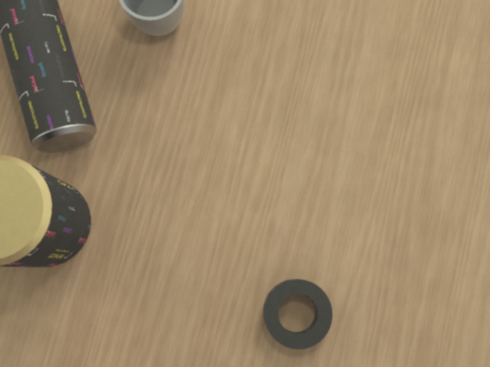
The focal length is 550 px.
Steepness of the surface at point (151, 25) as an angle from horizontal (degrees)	87 degrees
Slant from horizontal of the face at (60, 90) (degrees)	27 degrees
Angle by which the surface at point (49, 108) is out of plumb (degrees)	88 degrees
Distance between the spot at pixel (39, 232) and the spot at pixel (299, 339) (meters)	0.216 meters
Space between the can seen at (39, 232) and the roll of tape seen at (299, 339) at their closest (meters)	0.158 meters
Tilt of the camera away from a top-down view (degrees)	9 degrees
